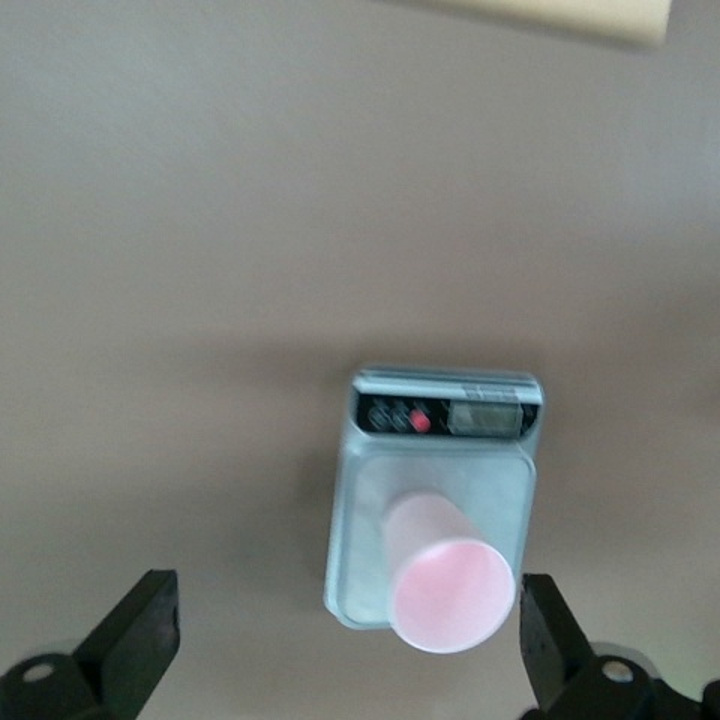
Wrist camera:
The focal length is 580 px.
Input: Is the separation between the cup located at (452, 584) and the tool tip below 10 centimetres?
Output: No
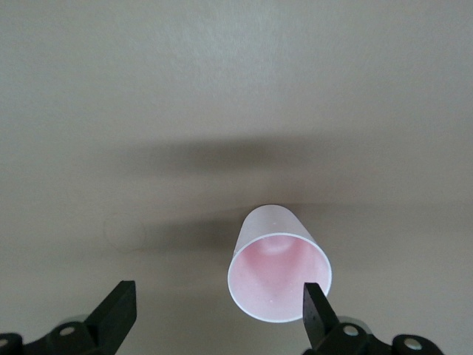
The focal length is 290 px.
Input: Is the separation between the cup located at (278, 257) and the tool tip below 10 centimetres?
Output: No
